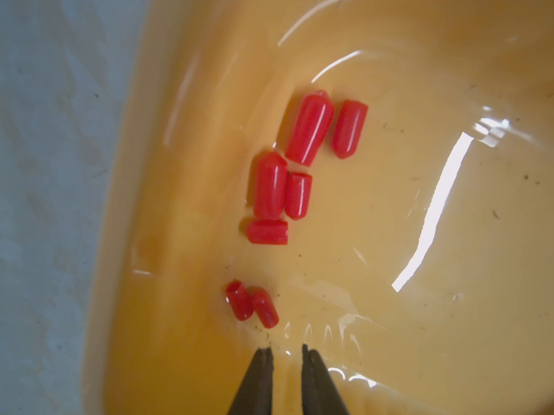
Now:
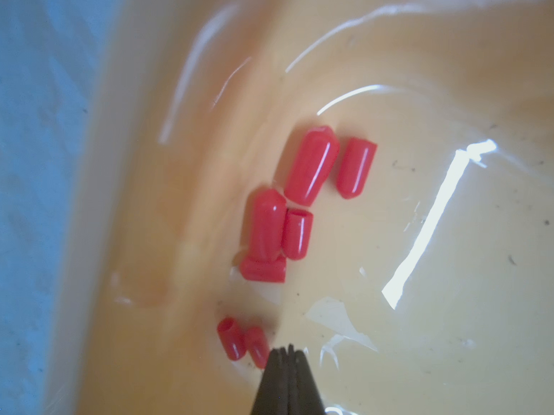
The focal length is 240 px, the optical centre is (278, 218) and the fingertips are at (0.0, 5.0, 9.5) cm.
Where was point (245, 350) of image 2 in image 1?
[252, 310]
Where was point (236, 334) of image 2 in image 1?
[243, 295]
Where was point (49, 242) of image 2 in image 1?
[65, 221]
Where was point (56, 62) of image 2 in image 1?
[70, 52]
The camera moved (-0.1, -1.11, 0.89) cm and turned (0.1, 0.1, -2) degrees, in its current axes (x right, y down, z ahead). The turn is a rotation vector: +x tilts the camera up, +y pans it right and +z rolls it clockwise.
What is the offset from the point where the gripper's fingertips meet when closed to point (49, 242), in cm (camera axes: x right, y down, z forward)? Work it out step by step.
In image 1: (65, 221)
Lens distortion: small
Without the rotation = (65, 221) rotated by (-0.1, -0.1, 2) degrees = (64, 214)
Parallax in y = 214 - 242 = -28 px
Pixels from centre = 214 - 218 = -4 px
Depth = (focal length × move down - pixels from centre × move ahead) / parallax = (240 × (-1.11) - (-4) × 0.89) / (-28) = (-266.4 - (-3.56)) / (-28) = -262.84 / (-28) = 9.4 cm
Right of the camera = (x - centre x) × depth / focal length = (49 - 278) × 9.4 / 240 = -9.0 cm
Down from the camera = (y - centre y) × depth / focal length = (242 - 218) × 9.4 / 240 = 0.9 cm
Offset = (right, down, depth) - fingertips = (-9.0, 0.9, 9.4) - (0.0, 5.0, 9.5) = (-9.0, -4.1, -0.1) cm
Would closing now pinch that exact spot? no
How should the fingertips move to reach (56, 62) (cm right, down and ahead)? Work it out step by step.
In image 1: (70, 52)
Lens distortion: small
Without the rotation = (70, 52) rotated by (-0.1, -0.1, 2) degrees = (75, 45)
Parallax in x = 75 - 56 = 19 px
Pixels from centre = 75 - 278 = -203 px
Depth = (focal length × move right - pixels from centre × move ahead) / parallax = (240 × (-0.1) - (-203) × 0.89) / 19 = (-24 - (-180.67)) / 19 = 156.67 / 19 = 8.2 cm
Right of the camera ≈ -7.5 cm
Down from the camera ≈ -5.1 cm
Offset = (right, down, depth) - fingertips = (-7.5, -5.1, 8.2) - (0.0, 5.0, 9.5) = (-7.5, -10.1, -1.3) cm
Would closing now pinch that exact spot? no
